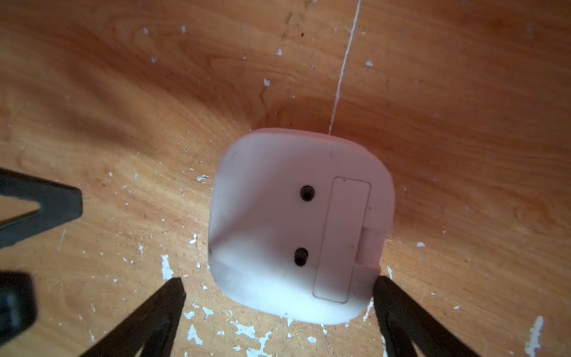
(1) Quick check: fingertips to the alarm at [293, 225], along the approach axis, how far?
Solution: Roughly 1.3 centimetres.
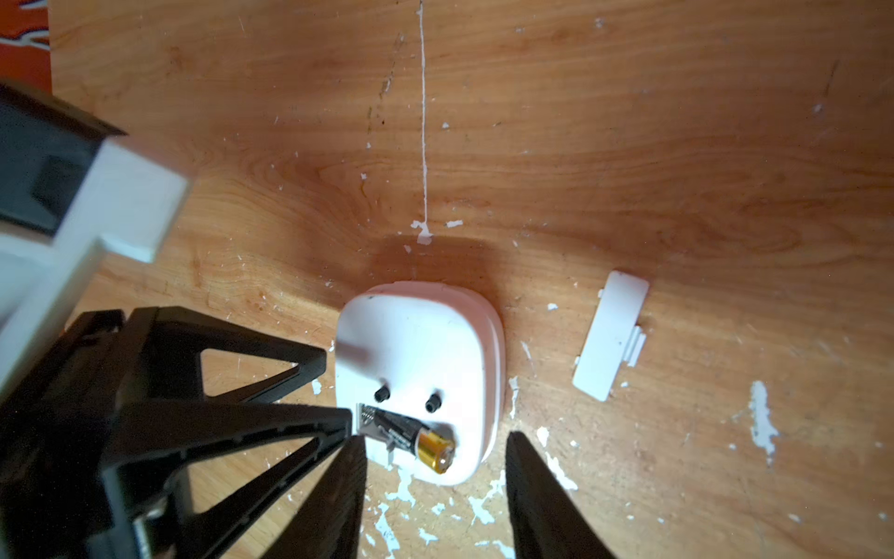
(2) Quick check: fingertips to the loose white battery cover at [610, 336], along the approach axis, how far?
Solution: Roughly 6.0 centimetres.
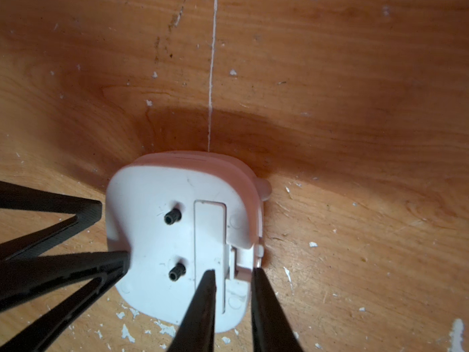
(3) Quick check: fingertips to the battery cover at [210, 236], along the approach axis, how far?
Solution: Roughly 2.6 centimetres.
